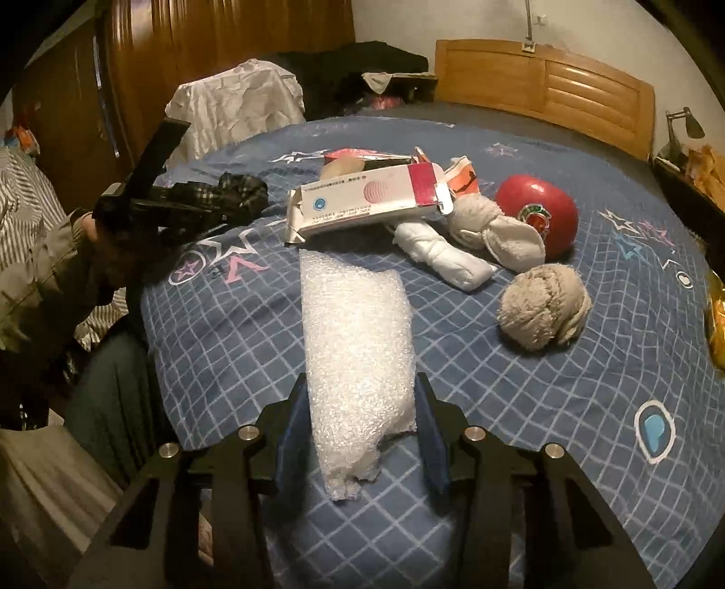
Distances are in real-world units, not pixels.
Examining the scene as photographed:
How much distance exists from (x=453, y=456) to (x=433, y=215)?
0.18 metres

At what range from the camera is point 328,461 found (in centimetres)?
9.5

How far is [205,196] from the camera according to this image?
0.27 meters

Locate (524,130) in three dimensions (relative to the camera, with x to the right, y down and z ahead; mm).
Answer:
(659, -719, 808)

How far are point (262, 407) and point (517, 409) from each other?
5.09 inches

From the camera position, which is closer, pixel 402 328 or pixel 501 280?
pixel 402 328

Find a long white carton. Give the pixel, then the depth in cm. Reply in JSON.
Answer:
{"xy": [366, 201], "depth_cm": 21.9}

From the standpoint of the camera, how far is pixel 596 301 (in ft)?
0.50

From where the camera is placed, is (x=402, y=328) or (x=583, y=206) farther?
(x=583, y=206)

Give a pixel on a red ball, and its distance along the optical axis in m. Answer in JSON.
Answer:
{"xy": [539, 213], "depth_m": 0.176}

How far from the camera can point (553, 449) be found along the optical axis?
62mm

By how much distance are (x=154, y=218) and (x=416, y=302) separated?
0.25 meters

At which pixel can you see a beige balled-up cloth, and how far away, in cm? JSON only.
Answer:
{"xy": [543, 307], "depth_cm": 12.5}

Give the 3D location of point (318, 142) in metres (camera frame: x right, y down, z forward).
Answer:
(-0.114, -0.439, 0.636)

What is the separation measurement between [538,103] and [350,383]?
6.216ft

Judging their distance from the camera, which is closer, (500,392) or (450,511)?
(450,511)

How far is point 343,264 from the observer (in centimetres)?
15.6

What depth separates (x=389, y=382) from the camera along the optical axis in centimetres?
11.3

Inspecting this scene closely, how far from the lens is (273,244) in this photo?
24.6 centimetres

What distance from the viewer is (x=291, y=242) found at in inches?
9.38
